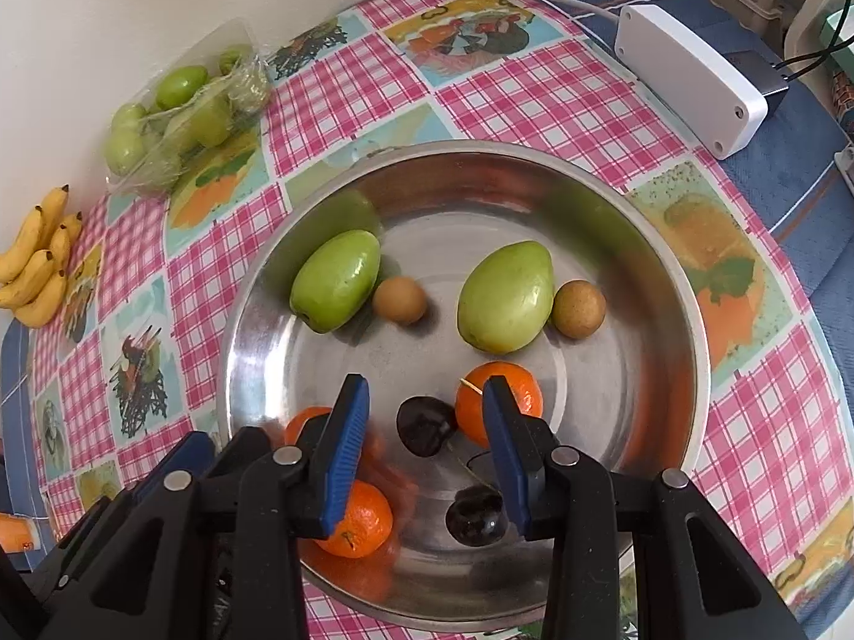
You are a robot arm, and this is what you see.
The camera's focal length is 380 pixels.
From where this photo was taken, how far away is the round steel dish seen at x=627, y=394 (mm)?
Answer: About 153 millimeters
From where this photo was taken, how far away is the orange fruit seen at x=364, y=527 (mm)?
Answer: About 138 millimeters
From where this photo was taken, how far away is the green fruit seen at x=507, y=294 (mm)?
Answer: About 152 millimeters
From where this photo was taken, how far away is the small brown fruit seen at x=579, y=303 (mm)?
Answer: About 154 millimeters
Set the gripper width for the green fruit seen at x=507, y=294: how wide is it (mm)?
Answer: About 40 millimeters
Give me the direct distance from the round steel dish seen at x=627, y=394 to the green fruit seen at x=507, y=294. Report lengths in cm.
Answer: About 7.7 centimeters
